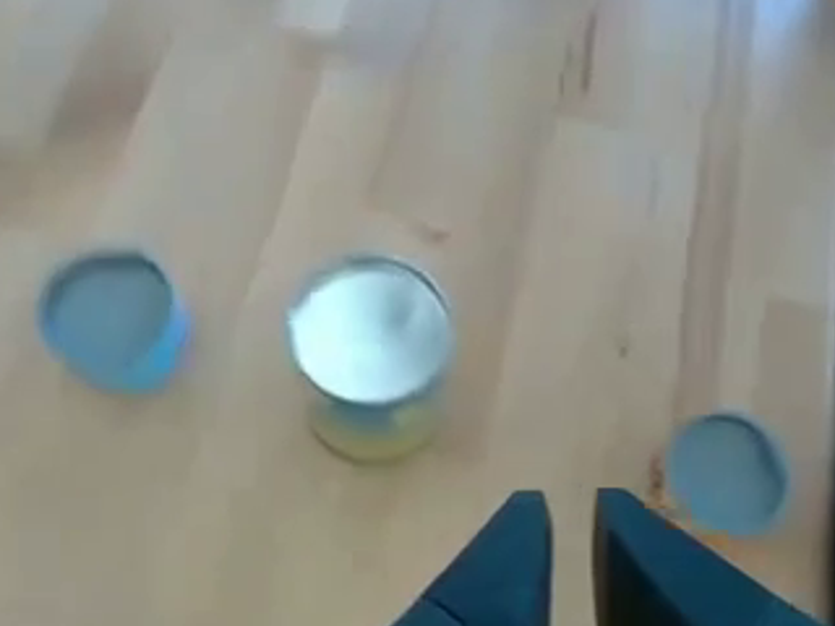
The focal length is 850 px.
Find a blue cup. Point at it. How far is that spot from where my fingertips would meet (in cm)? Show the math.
Where the fingertips would meet: pixel (562, 529), depth ~ 11.0 cm
Blue cup: pixel (116, 324), depth ~ 41.6 cm
Forward = object depth - fingertip depth = 41.6 - 11.0 = 30.6 cm
Right of the fingertips ~ -19.2 cm
Down from the fingertips ~ -4.7 cm
Total distance = sqrt(forward**2 + right**2 + down**2) = sqrt(30.6**2 + (-19.2)**2 + (-4.7)**2) = 36.4 cm
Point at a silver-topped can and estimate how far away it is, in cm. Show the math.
Location: (369, 324)
Edge pixels: (293, 358), (450, 358)
Apparent span = 450 - 293 = 157 px
Real span ~ 6.4 cm
Depth = focal length * real span / apparent span = 850 * 6.4 / 157 = 34.6 cm
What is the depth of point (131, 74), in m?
0.50
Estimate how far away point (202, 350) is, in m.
0.44
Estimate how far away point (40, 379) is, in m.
0.43
